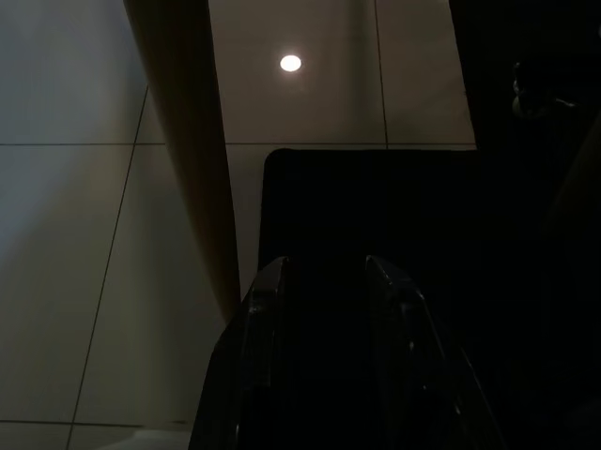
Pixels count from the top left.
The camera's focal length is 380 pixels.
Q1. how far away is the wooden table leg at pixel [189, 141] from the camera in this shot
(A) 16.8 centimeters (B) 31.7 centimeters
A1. B

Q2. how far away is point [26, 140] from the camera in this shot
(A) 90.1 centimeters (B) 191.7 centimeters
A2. A

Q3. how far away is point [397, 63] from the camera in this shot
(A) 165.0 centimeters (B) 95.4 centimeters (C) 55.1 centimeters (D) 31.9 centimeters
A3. B

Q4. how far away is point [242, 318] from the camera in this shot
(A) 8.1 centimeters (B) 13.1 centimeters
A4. A

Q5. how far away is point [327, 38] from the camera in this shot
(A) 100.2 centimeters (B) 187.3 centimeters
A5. A

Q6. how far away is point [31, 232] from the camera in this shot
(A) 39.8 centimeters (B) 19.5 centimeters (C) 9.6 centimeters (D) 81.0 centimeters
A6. D

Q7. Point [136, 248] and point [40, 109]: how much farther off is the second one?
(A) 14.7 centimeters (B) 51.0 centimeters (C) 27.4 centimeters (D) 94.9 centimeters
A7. A

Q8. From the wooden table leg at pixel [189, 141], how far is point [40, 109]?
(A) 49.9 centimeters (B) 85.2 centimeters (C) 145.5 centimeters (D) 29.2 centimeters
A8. B

